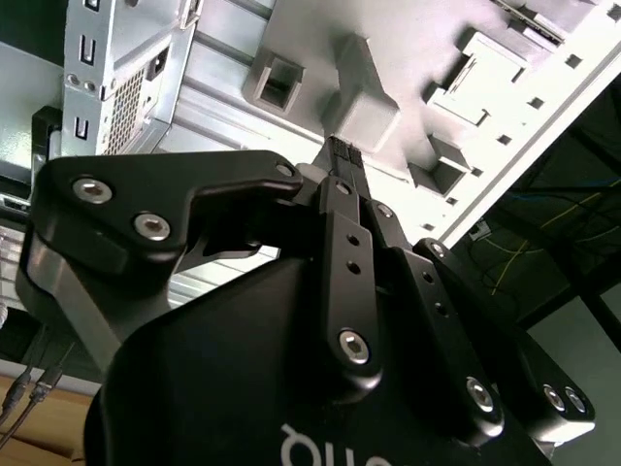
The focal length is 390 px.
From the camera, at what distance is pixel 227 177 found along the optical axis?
101 mm

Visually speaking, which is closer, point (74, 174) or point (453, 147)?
point (74, 174)

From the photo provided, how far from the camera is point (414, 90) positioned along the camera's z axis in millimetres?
330

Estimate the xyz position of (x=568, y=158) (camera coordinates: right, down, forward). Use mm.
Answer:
(869, -244, 1273)

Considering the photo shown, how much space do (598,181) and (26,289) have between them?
1651 millimetres

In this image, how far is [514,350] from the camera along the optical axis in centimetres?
9.9

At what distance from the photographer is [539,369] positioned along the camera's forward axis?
3.83 inches

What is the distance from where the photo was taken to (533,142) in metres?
0.367

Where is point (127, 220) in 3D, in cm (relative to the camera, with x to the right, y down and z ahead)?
(-3.4, -0.2, 7.3)

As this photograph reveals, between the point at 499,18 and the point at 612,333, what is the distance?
1235 mm

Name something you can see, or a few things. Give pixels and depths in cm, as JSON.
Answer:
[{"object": "grey holder plate", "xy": [408, 58], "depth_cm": 31.4}]

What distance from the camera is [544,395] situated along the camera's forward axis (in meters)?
0.089

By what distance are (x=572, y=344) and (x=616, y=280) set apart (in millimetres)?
581

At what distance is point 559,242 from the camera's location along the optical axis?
4.938 ft

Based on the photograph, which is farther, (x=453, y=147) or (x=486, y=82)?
(x=453, y=147)

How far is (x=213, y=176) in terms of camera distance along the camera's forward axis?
0.099 metres

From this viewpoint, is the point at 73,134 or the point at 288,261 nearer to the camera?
the point at 288,261

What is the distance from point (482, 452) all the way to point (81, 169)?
9.7cm
